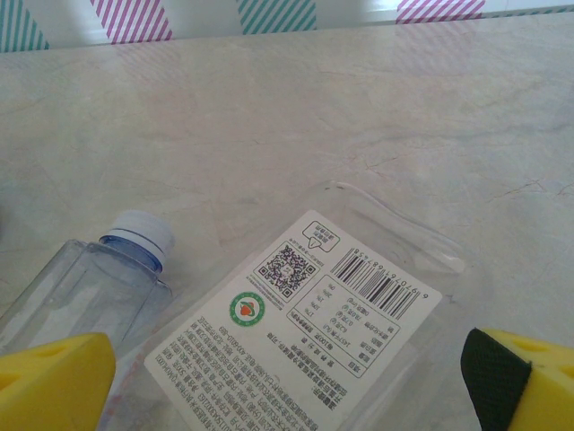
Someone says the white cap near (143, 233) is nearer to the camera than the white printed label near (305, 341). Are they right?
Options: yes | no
no
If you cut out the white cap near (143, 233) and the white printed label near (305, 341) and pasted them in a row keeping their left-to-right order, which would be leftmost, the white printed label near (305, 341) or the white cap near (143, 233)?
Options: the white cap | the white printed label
the white cap
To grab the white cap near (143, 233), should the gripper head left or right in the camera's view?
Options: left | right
left
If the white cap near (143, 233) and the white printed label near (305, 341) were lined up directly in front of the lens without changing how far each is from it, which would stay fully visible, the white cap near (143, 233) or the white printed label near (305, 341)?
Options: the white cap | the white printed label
the white printed label
